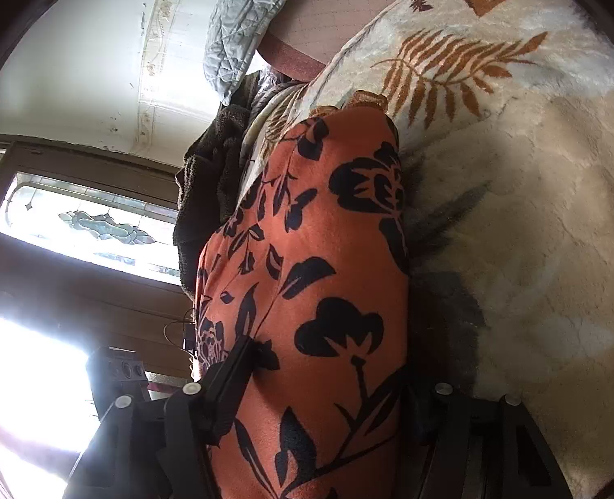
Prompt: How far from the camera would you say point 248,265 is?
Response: 15.6 centimeters

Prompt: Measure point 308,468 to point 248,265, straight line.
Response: 12.0 centimeters

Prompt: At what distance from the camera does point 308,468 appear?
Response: 6.0 centimeters

